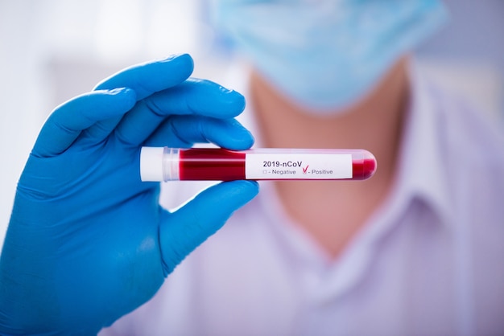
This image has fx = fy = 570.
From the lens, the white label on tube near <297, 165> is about 23.9 cm away.
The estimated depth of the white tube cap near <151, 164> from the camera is 24.2 cm.
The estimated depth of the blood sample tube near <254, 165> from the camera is 24.1 cm.
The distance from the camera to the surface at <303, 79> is 33.6 cm.
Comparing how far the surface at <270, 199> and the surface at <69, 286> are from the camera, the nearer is the surface at <69, 286>.
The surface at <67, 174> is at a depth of 24.8 cm.
